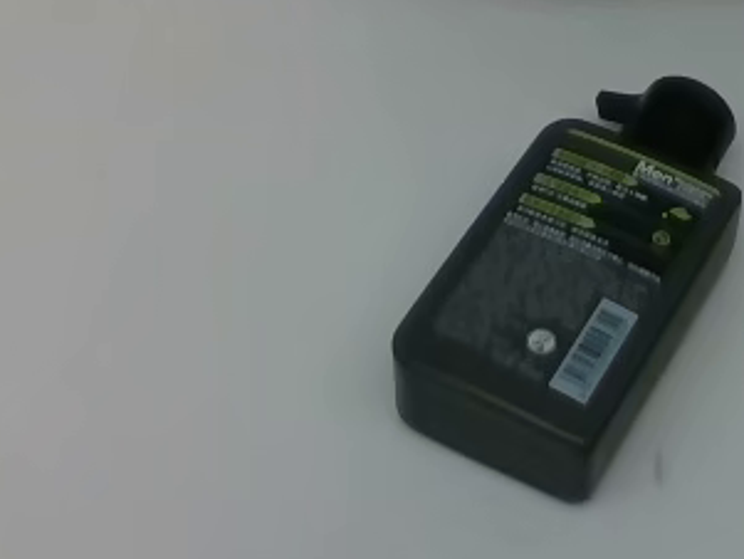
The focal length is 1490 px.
What's the dark-green bottle at pixel [569, 298]'s width?
(A) 3.1 cm
(B) 13.7 cm
(C) 6.5 cm
-> (C)
